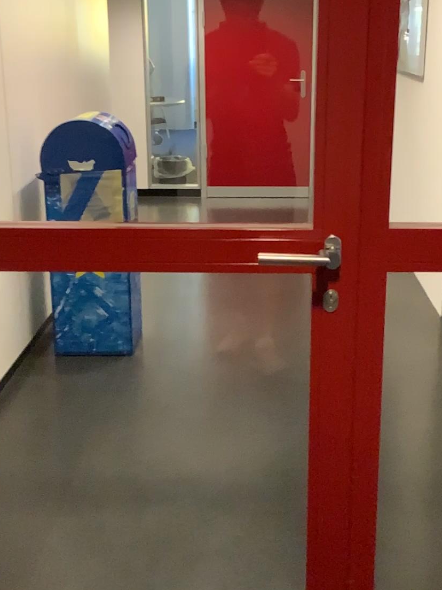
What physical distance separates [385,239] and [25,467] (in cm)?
182

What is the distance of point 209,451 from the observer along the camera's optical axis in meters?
3.13

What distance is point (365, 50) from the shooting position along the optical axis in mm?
1551

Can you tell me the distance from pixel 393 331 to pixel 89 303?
149 cm

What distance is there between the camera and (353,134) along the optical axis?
1595 millimetres

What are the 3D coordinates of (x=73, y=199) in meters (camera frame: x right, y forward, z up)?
(-0.66, 3.83, 0.43)

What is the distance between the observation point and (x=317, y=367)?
1763 millimetres

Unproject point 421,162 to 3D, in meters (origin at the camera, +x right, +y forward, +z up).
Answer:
(1.02, 4.23, 0.67)

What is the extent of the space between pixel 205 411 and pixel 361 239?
1.92 metres

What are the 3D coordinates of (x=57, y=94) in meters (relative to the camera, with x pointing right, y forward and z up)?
(-0.87, 4.49, 1.06)

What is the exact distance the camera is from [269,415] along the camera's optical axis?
3427 mm

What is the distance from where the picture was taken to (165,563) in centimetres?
247

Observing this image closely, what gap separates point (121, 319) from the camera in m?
4.02

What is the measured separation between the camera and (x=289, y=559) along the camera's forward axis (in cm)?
249

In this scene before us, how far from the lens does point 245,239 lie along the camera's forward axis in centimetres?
169
